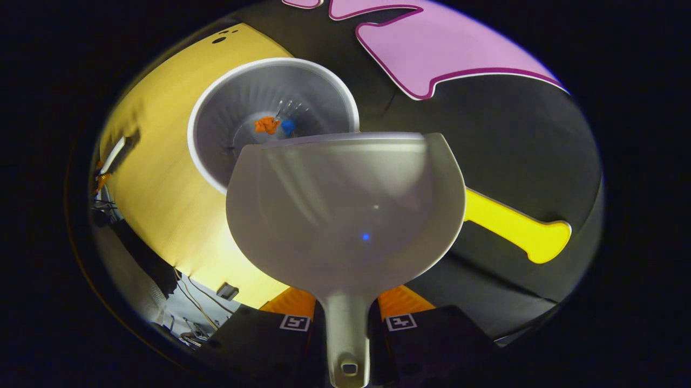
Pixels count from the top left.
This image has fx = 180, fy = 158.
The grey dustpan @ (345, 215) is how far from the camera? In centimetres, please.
17.1 cm
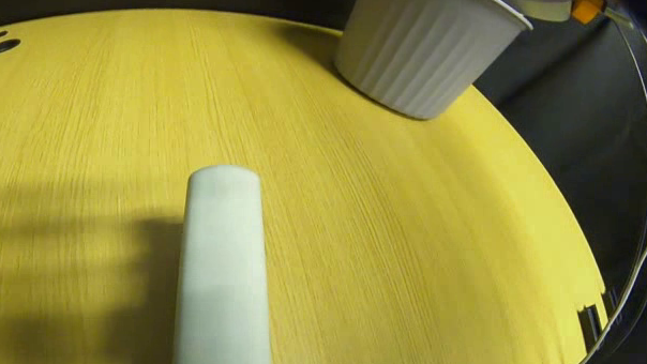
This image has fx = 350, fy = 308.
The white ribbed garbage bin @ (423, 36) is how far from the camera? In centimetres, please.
38.0 cm
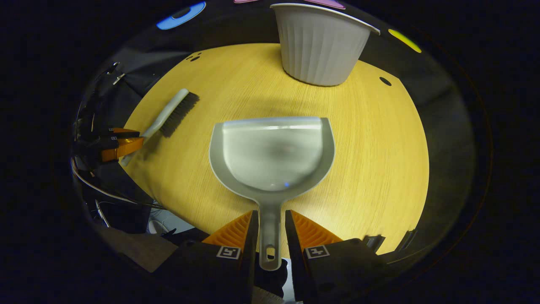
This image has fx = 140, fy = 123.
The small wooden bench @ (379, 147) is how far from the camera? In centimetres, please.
22.8 cm
